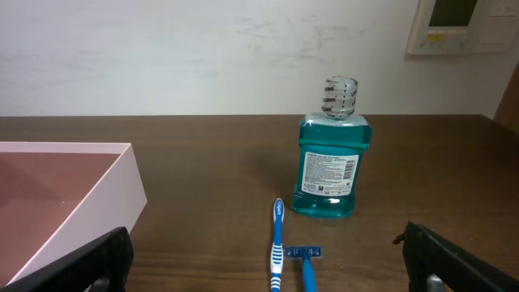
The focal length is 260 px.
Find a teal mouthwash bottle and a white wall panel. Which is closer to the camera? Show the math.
Teal mouthwash bottle: pixel (329, 162), depth ≈ 28.8 cm
White wall panel: pixel (462, 23), depth ≈ 53.3 cm
Depths: 28.8 < 53.3
Closer to the camera: teal mouthwash bottle
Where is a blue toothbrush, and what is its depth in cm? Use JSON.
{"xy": [276, 242], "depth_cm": 28.5}
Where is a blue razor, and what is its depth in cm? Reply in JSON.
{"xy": [306, 264], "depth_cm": 25.7}
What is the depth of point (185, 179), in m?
0.405
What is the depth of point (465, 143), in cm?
50.6
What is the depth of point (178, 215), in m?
0.338
